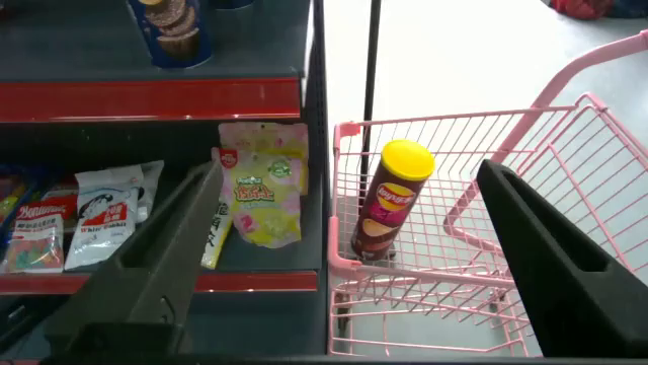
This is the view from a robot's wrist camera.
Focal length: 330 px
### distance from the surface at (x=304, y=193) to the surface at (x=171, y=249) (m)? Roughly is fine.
Roughly 0.64 m

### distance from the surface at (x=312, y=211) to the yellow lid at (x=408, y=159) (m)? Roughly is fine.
Roughly 0.36 m

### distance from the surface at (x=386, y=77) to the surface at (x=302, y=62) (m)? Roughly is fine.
Roughly 1.91 m

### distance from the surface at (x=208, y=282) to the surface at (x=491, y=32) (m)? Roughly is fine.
Roughly 2.68 m

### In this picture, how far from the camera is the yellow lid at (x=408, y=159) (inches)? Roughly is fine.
Roughly 17 in

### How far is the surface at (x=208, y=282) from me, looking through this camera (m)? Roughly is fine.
Roughly 0.67 m

